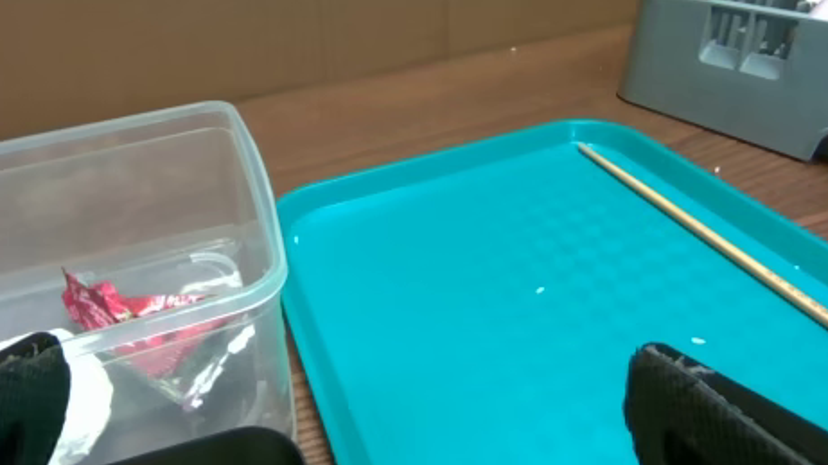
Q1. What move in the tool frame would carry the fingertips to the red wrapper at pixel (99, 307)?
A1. Move the gripper 5.7 inches left, 6.1 inches down and 7.8 inches forward.

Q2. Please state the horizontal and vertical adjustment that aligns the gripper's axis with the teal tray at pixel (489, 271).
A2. To center the teal tray at pixel (489, 271) on the tool axis, the gripper moves 3.4 inches right and 5.8 inches down.

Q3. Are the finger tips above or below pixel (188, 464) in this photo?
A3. The finger tips appear above pixel (188, 464) in the photo.

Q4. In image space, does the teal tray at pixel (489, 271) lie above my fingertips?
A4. Yes.

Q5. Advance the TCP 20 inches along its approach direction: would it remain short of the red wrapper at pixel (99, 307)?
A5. No.

